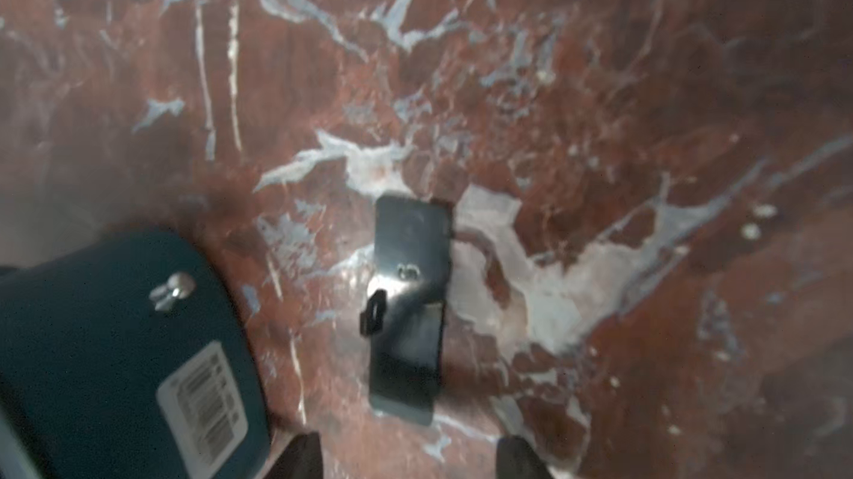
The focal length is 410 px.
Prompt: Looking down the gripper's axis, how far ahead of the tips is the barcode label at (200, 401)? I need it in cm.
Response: Roughly 1.1 centimetres ahead of the tips.

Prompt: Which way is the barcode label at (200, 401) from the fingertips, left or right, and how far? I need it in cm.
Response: Something like 5.4 centimetres to the left.

